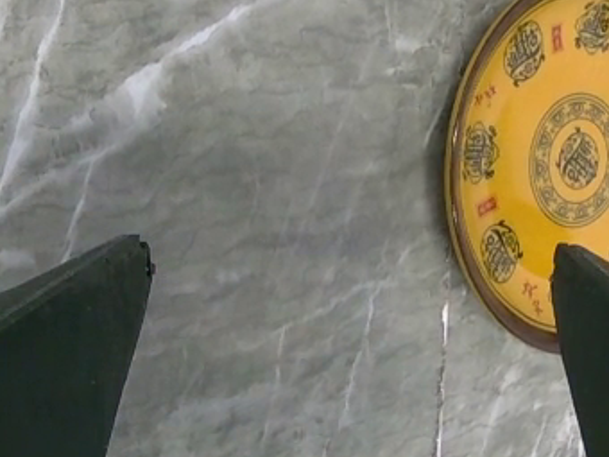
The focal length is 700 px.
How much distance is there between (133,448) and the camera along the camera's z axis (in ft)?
0.717

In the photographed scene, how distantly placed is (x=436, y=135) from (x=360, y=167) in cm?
3.3

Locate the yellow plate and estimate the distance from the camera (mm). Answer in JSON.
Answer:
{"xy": [583, 156], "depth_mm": 277}

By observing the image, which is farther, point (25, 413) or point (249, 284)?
point (249, 284)

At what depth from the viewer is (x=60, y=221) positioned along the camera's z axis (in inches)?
7.83

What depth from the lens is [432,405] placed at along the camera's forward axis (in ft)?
0.875

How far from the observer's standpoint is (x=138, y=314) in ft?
0.490

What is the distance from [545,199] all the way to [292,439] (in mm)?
132

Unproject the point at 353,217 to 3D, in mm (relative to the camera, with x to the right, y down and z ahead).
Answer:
(17, -4, 239)

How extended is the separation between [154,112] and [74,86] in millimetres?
23

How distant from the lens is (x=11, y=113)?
189 millimetres

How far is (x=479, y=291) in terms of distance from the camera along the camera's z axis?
244 millimetres

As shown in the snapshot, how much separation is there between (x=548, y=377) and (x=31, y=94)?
225 mm

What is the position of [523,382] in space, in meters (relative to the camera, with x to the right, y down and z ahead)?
(0.090, 0.063, 0.286)

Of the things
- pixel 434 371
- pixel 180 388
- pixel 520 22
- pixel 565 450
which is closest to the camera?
pixel 180 388

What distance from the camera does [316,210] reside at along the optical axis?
232mm

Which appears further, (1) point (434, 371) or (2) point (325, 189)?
(1) point (434, 371)

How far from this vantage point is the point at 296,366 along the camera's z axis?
9.39 inches
